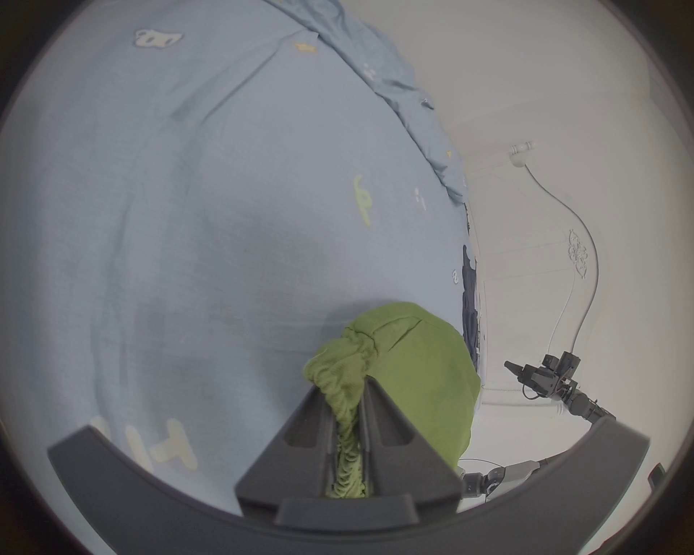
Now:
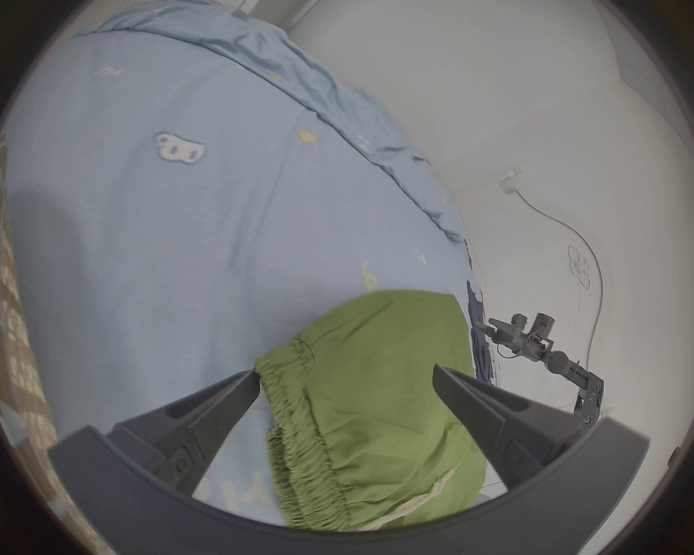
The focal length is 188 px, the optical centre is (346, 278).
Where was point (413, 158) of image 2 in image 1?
[422, 103]
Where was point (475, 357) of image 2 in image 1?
[464, 322]
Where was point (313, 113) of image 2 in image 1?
[315, 33]
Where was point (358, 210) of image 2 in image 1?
[354, 124]
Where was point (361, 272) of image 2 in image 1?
[351, 184]
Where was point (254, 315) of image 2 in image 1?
[189, 193]
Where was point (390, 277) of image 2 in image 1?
[387, 204]
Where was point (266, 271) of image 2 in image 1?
[219, 145]
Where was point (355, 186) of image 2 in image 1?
[354, 103]
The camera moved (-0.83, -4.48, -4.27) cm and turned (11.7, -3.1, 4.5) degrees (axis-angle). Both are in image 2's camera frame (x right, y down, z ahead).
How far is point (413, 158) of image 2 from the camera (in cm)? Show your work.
In image 1: (422, 103)
Lens distortion: too large to triangulate
Estimated depth ~ 50.2 cm
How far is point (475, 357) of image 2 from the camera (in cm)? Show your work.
In image 1: (464, 322)
Lens distortion: too large to triangulate
Estimated depth ~ 48.7 cm
